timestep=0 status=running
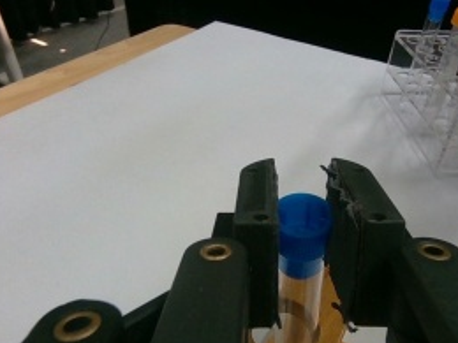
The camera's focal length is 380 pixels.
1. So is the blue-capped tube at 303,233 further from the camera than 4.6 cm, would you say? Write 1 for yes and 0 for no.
1
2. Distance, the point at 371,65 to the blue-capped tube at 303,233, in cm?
about 47.6 cm
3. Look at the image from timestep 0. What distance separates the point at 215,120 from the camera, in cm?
about 38.8 cm
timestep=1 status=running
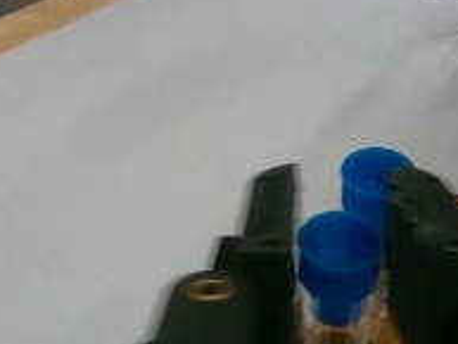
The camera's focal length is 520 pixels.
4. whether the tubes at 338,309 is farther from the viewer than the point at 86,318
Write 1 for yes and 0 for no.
0
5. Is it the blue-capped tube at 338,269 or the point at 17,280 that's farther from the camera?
the point at 17,280
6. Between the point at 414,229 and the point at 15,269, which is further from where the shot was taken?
the point at 15,269
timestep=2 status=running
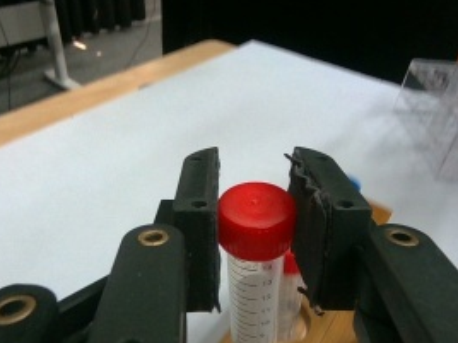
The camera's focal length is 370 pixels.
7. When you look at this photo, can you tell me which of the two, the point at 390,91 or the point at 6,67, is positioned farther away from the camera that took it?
the point at 6,67
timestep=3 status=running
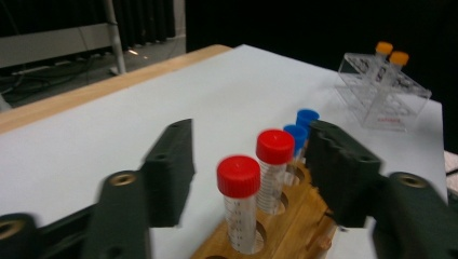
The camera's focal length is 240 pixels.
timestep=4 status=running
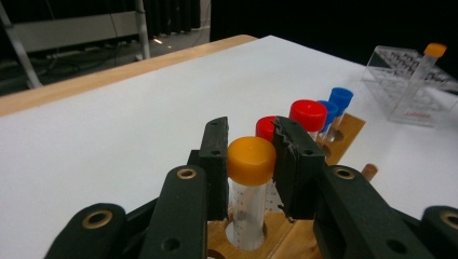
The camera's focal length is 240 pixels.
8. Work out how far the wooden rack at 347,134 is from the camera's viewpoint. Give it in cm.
about 20.2 cm
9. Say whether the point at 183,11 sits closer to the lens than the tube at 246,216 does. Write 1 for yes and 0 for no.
0
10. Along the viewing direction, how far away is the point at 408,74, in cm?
about 37.4 cm
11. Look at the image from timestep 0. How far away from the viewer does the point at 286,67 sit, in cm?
about 49.2 cm
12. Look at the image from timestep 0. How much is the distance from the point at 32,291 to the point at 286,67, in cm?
about 37.9 cm
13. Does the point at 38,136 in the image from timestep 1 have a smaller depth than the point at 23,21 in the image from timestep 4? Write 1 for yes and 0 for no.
1
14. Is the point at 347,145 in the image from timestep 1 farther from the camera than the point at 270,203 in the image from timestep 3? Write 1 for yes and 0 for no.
1
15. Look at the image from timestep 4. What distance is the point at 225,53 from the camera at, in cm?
about 56.0 cm
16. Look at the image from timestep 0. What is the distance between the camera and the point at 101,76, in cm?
about 46.4 cm
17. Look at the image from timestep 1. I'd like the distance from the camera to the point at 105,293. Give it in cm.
about 24.1 cm
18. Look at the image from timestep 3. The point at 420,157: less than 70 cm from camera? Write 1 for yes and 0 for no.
1
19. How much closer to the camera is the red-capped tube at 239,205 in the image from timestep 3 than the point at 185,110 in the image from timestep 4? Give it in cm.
24.6 cm
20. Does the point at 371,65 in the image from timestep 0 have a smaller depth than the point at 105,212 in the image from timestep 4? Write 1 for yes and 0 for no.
0
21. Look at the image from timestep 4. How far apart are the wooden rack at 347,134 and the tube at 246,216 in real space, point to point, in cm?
about 14.5 cm
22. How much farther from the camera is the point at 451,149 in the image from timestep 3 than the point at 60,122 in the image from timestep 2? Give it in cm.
65.7 cm
